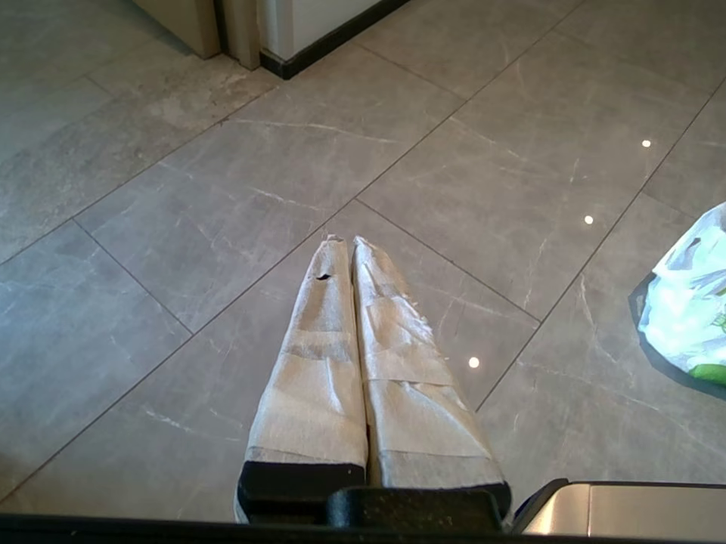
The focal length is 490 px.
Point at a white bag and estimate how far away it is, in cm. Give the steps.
Location: (713, 318)
Endpoints: (712, 209), (712, 381)
Size in the image = 381 - 209 = 172 px
Actual size ≈ 25.9 cm
Depth = focal length * actual size / size in the image = 490 * 25.9 / 172 = 73.8 cm
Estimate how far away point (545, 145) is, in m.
1.06
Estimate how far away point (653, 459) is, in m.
0.70
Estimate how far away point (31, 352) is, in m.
0.80
